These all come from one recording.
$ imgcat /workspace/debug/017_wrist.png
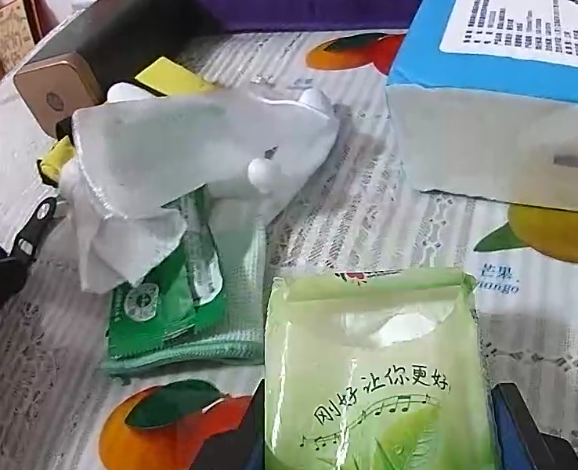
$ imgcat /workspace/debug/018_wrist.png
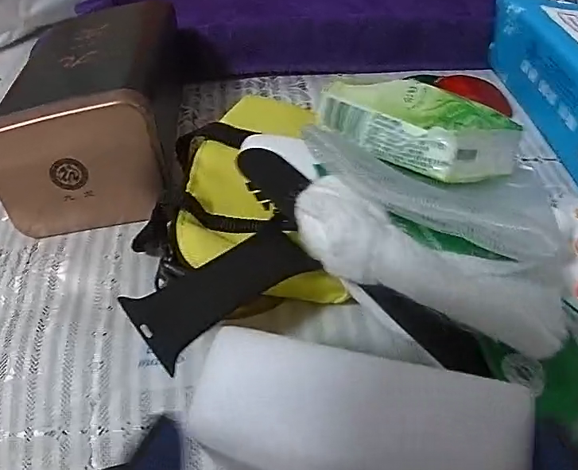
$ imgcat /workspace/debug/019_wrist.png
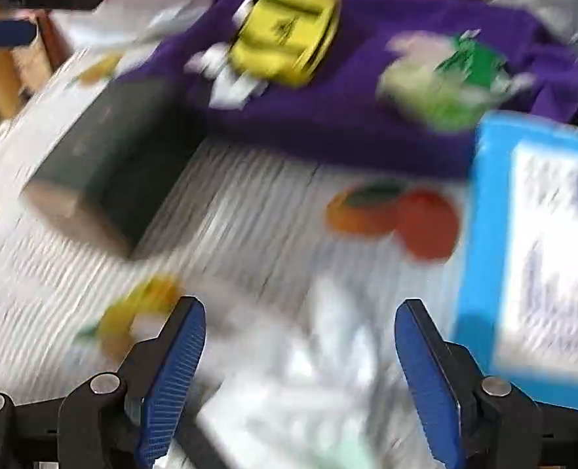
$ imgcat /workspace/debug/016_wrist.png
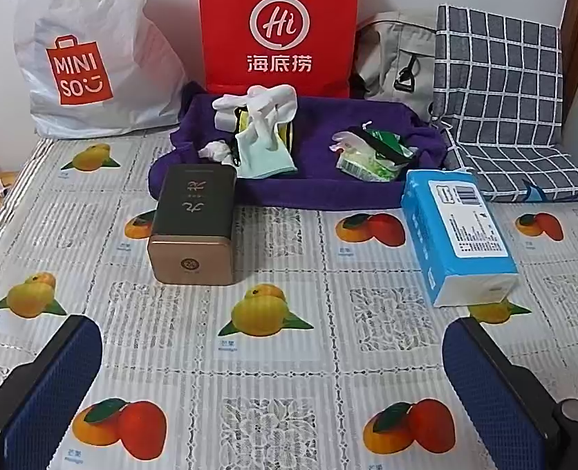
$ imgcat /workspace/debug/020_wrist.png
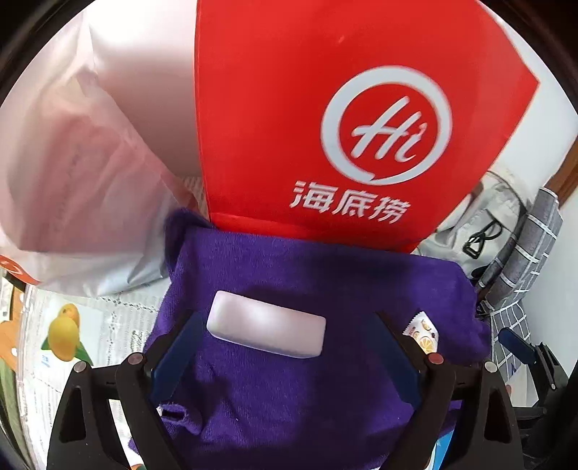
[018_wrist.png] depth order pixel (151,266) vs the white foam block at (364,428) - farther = Pixel (151,266)
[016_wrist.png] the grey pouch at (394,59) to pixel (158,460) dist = 62 centimetres
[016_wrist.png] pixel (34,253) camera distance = 44 centimetres
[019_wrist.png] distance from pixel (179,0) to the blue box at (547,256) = 44 centimetres
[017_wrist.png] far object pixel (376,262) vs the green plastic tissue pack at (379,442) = Pixel (376,262)
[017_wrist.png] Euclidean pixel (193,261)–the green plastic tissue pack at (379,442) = 11 centimetres
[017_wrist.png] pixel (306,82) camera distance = 28 centimetres
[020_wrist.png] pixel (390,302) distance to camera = 22 centimetres
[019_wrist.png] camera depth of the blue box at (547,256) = 15 centimetres
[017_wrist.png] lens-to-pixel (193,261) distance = 18 centimetres
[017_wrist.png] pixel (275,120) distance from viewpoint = 21 centimetres
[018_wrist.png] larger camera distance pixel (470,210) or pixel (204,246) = Pixel (204,246)
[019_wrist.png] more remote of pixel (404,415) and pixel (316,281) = Pixel (316,281)
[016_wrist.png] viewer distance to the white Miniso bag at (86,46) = 46 centimetres
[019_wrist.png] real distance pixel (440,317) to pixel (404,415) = 6 centimetres
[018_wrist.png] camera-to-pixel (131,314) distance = 14 centimetres
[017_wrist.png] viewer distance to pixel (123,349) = 17 centimetres
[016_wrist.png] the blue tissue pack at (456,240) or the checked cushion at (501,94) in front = The blue tissue pack
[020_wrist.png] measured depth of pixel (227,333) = 14 centimetres
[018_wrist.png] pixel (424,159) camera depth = 17 centimetres
